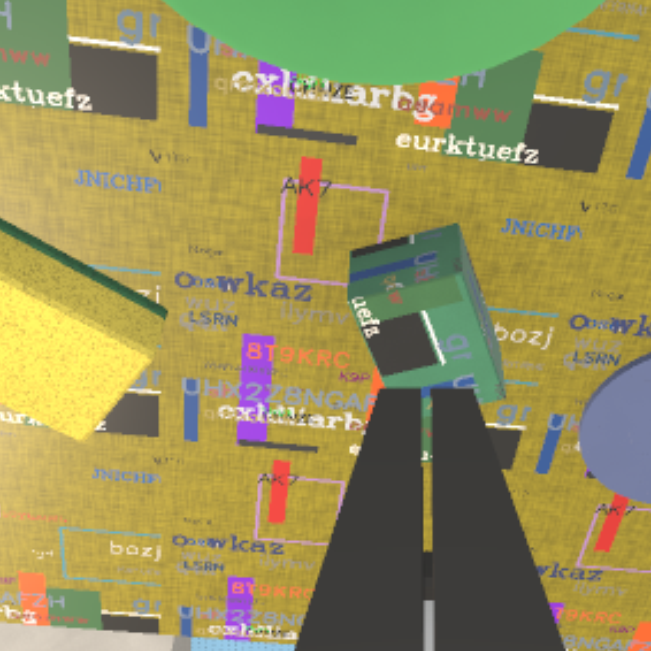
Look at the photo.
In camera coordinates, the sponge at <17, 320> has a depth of 0.416 metres.
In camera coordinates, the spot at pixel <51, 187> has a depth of 0.412 metres.
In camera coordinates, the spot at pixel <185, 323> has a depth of 0.453 metres.
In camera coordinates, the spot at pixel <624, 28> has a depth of 0.353 metres.
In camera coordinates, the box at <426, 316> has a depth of 0.398 metres.
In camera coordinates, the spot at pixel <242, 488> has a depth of 0.520 metres.
